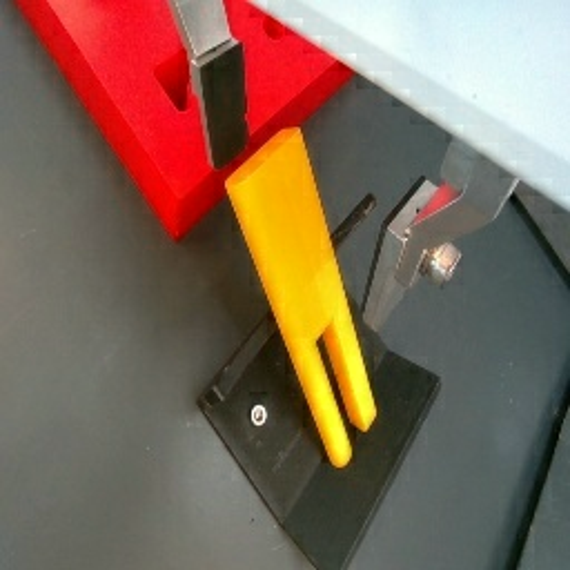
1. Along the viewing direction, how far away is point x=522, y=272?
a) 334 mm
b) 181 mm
a
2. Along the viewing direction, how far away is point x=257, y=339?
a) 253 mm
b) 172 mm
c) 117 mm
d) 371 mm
b
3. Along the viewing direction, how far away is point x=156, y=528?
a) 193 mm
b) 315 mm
a
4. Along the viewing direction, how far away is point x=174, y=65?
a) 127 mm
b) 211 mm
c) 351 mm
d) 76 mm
b
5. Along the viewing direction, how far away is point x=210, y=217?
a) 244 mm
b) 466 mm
a
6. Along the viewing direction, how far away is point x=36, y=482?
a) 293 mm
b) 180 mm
b
